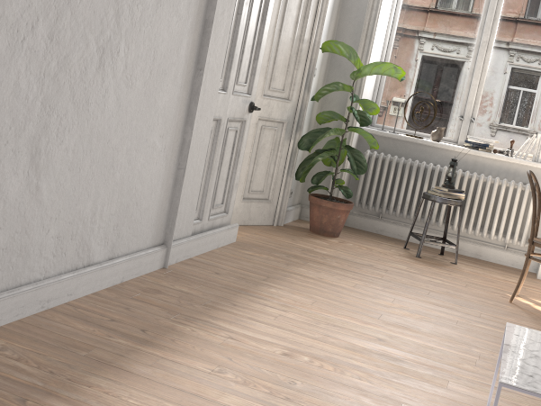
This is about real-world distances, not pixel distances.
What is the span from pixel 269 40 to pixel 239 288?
8.01ft

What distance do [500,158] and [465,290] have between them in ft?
5.78

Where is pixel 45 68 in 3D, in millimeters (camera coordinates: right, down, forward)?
(-897, -535, 3108)

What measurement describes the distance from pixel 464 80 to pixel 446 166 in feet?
2.87

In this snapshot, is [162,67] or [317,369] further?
[162,67]

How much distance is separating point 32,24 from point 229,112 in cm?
237

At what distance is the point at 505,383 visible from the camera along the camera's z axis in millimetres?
2577

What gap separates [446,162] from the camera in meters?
7.36

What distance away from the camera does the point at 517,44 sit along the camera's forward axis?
7317mm

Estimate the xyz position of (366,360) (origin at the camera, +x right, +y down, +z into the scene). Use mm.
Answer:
(442, 728, 3784)

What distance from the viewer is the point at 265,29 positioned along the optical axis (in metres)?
5.53

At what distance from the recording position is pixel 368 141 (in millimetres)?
6922

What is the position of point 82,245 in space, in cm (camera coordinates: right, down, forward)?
(-89, 20, 374)

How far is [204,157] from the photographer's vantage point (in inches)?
195

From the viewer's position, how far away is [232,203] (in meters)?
5.75

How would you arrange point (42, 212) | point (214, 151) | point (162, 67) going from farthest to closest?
point (214, 151) > point (162, 67) > point (42, 212)

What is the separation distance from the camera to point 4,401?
255cm

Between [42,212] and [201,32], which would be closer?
[42,212]

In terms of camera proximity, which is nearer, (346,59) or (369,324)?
(369,324)

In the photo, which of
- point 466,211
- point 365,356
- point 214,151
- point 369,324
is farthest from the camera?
point 466,211

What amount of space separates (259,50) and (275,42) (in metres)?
0.85

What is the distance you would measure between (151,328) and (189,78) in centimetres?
154

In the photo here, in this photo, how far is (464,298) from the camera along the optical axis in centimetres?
556
